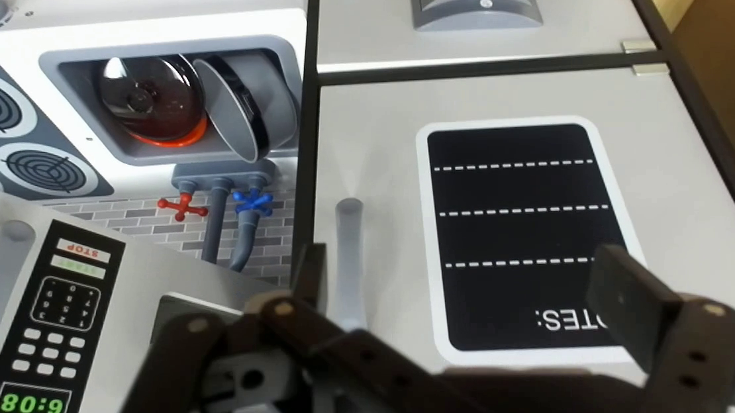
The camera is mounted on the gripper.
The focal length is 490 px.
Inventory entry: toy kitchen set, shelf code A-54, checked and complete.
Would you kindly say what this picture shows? It shows a close view of a toy kitchen, with a sink holding some cookware, a microwave-style keypad and a pale door with a black notes panel, seen past dark gripper fingers.
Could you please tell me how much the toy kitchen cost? Sorry, the photo can't show that.
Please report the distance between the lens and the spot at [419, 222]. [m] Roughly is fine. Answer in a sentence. The range from the camera to the spot at [419, 222] is 0.32 m.
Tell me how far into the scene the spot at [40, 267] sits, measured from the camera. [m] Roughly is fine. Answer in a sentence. Measured from the camera, the spot at [40, 267] is 0.30 m away.
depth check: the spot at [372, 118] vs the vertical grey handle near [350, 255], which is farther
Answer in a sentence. Between the vertical grey handle near [350, 255] and the spot at [372, 118], the one that lies farther from the camera is the spot at [372, 118].
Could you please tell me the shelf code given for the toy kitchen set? A-54
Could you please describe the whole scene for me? A play kitchen in white and grey is seen from a tilted angle, with a sink area holding toy cookware at the upper left and red and blue tap handles next to it. A pale door with a grey handle and a black notes panel fills much of the right side. Dark gripper parts reach in along the bottom edge.
